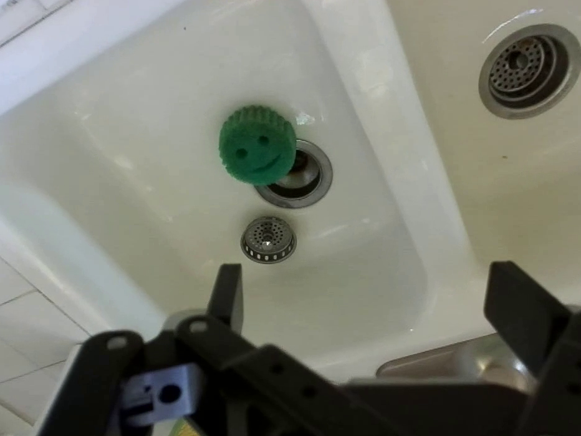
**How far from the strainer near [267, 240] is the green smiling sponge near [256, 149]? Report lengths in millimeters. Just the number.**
154

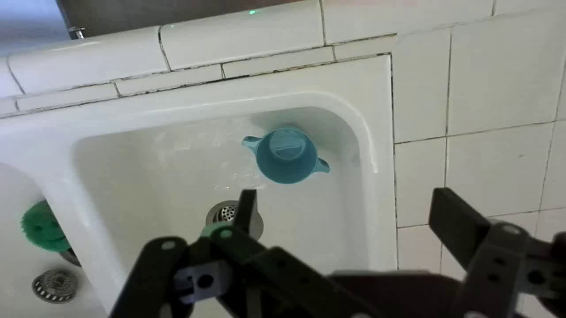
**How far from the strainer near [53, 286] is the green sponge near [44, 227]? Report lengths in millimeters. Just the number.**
152

